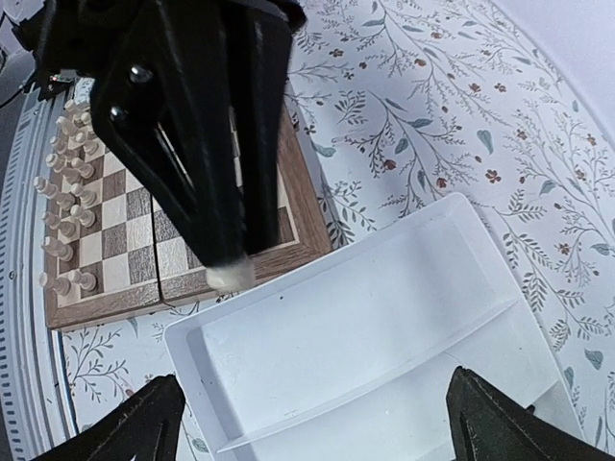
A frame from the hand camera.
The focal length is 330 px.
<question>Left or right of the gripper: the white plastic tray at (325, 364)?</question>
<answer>With respect to the fingers, the white plastic tray is located on the right.</answer>
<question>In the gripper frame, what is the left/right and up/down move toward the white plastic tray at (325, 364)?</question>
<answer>The sideways and vertical offset from the gripper's axis to the white plastic tray at (325, 364) is 1.2 centimetres to the right and 11.2 centimetres down.</answer>
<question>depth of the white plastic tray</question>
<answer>The white plastic tray appears at a camera distance of 24.2 centimetres.</answer>
